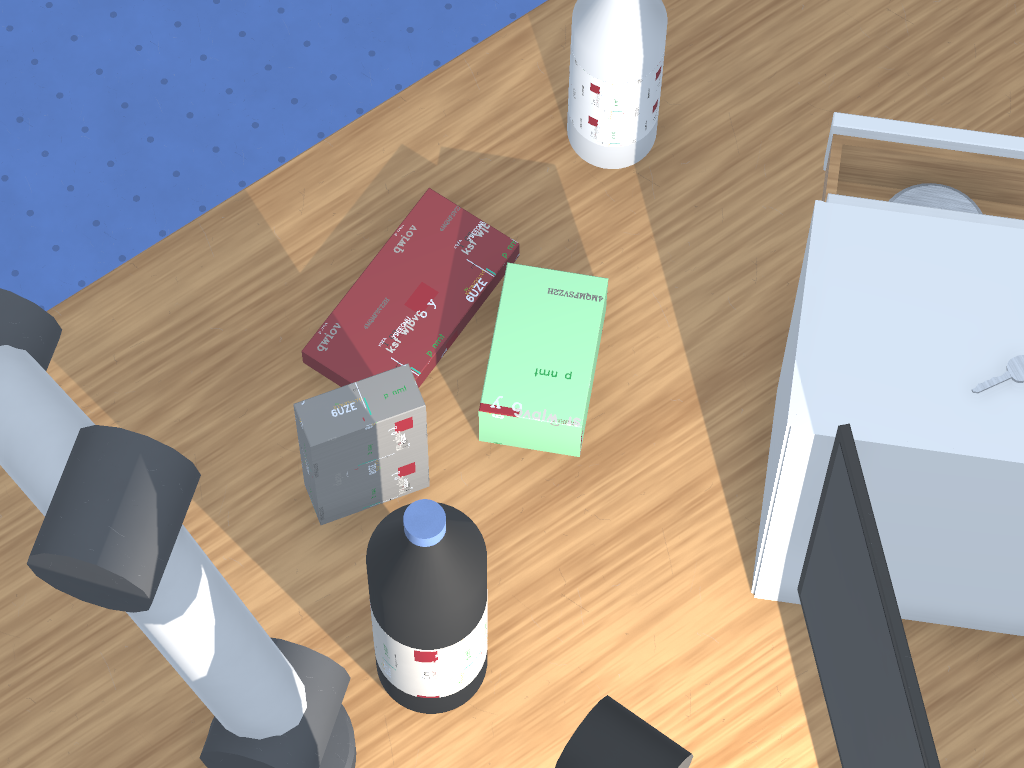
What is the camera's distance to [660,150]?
278.8 cm

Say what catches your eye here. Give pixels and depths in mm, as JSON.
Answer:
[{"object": "box", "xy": [363, 443], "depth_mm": 2531}]

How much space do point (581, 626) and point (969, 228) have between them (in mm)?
476

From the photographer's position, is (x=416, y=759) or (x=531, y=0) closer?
(x=416, y=759)

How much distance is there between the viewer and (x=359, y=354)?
2.684 m

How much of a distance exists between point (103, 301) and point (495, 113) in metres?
0.369

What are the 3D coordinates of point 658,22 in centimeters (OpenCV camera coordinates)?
(11.6, -28.6, 260.8)

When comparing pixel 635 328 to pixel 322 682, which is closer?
pixel 322 682

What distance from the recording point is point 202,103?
11.883ft

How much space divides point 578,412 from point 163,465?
546 millimetres

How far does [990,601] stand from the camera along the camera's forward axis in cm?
255.8

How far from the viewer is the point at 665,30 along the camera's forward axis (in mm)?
2620

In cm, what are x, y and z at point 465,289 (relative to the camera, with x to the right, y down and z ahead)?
(-3.8, -7.8, 270.8)

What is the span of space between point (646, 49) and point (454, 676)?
20.41 inches

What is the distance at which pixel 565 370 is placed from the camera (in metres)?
2.637

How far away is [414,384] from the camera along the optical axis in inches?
99.15

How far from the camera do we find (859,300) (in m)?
2.352

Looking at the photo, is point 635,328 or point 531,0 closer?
point 635,328
